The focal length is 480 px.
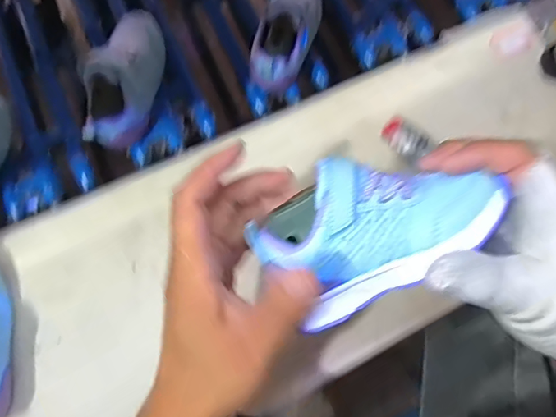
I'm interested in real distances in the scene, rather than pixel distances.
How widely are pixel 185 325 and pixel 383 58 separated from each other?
1.315 feet

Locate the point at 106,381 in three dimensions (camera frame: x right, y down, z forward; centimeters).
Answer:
(-14.4, 14.4, 43.8)

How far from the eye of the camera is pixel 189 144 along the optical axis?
1.760 feet

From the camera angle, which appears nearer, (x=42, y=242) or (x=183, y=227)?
(x=183, y=227)

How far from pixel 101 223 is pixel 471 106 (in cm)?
37.0

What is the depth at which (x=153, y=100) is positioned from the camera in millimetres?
542

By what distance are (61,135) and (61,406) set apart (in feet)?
0.89

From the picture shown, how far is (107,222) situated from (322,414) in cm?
83.0

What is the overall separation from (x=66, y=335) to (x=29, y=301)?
0.140 ft

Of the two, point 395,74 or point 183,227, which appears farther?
point 395,74

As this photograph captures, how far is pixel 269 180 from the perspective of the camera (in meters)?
0.33

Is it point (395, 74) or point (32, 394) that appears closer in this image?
point (32, 394)

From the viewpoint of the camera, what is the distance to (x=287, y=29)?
48.0 cm

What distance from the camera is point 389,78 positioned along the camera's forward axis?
486 mm

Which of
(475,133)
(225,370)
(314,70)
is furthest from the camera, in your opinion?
(314,70)

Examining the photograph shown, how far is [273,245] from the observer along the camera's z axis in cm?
30.3

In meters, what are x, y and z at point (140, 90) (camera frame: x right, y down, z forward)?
(-0.143, -0.124, 0.504)

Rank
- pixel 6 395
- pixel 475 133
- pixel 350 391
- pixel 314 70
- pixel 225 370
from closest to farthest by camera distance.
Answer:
pixel 225 370, pixel 6 395, pixel 475 133, pixel 314 70, pixel 350 391

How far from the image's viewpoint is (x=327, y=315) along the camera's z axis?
0.30 metres

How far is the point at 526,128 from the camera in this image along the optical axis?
453 millimetres

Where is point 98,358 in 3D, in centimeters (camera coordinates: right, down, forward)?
(-15.3, 12.6, 44.1)

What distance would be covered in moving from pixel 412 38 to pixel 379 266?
1.221 ft

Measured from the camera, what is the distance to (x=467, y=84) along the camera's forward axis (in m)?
0.46
